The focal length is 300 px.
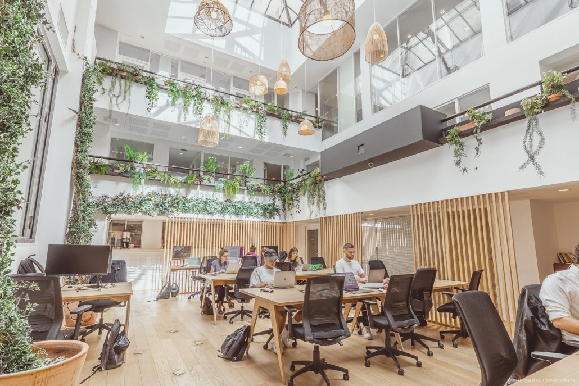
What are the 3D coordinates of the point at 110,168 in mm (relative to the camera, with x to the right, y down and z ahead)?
(-5508, -761, 9094)

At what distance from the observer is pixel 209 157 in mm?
12234

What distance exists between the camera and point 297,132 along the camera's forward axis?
11.5 metres

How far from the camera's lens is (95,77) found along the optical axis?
8383 mm

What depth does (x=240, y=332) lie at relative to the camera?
4.33 metres

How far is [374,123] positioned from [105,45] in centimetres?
922

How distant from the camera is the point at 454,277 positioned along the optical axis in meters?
6.19

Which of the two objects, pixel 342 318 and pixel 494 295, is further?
pixel 494 295

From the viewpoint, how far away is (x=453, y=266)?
6.25 meters

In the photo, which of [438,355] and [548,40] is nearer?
[438,355]

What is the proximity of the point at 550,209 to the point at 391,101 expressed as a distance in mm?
4961

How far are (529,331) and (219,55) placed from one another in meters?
12.2

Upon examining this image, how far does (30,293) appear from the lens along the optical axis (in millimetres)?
2787

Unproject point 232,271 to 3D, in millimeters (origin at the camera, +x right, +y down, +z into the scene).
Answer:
(-1360, 1875, 7043)

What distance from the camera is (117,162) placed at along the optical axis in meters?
10.1

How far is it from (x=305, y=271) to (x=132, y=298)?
520 centimetres

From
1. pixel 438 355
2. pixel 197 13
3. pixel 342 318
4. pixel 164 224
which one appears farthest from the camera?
pixel 164 224

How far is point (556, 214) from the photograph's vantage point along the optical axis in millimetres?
7648

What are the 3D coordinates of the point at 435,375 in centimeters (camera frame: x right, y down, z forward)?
(183, 228, 370)

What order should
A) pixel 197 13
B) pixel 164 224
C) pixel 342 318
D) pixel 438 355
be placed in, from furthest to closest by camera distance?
pixel 164 224 > pixel 197 13 > pixel 438 355 > pixel 342 318

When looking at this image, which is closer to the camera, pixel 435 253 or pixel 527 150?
pixel 527 150

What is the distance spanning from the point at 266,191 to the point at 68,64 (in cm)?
752

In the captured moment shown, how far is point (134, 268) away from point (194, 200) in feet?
10.1
